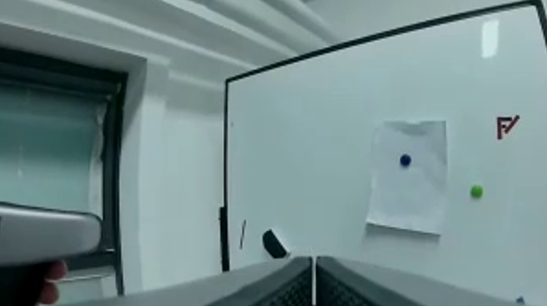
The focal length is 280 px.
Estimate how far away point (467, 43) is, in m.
0.688
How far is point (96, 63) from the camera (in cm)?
107.7
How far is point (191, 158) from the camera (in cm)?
122.9
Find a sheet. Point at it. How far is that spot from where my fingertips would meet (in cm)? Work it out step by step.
Where the fingertips would meet: pixel (295, 246), depth ≈ 10.7 cm
Sheet: pixel (412, 178), depth ≈ 72.5 cm
Forward = object depth - fingertip depth = 72.5 - 10.7 = 61.8 cm
Right of the fingertips ≈ 28.0 cm
Down from the fingertips ≈ 11.7 cm
Total distance = √(forward² + right² + down²) = √(61.8² + 28.0² + 11.7²) = 68.8 cm
